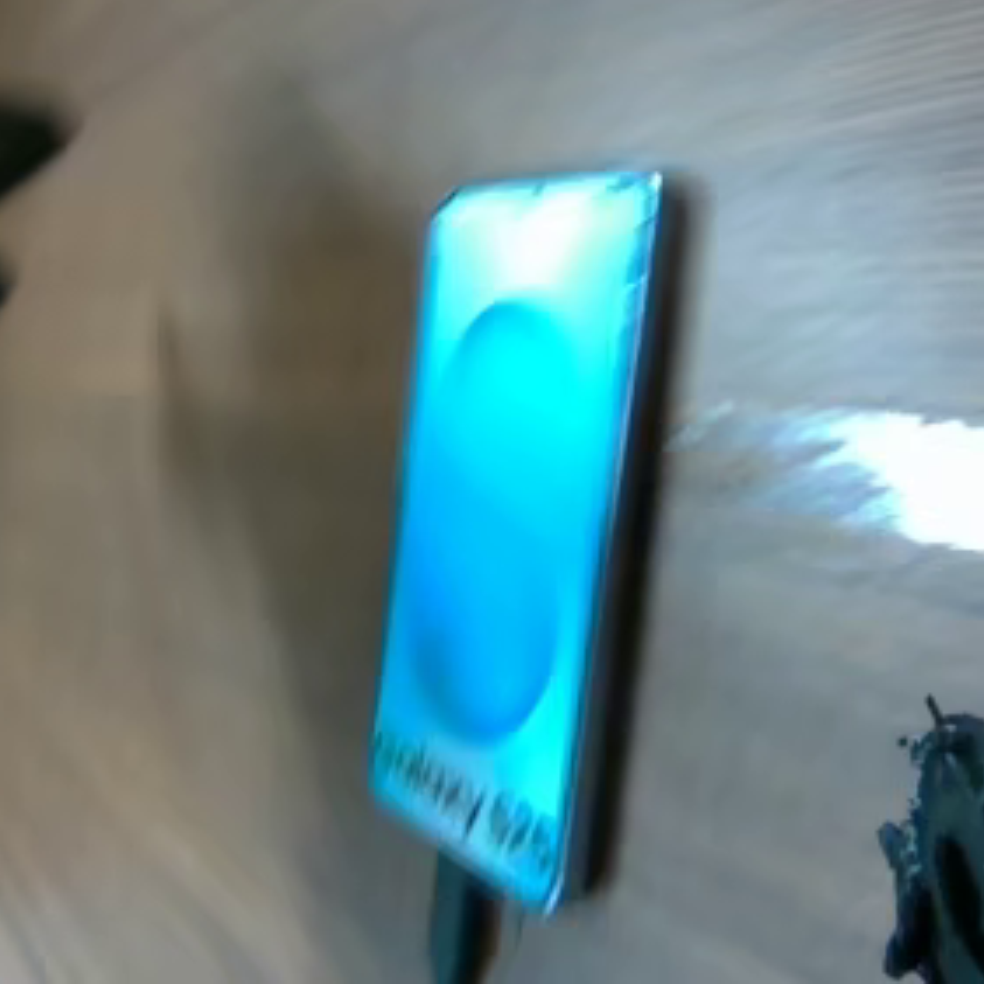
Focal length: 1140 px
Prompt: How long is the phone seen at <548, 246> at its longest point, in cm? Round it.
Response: 14 centimeters

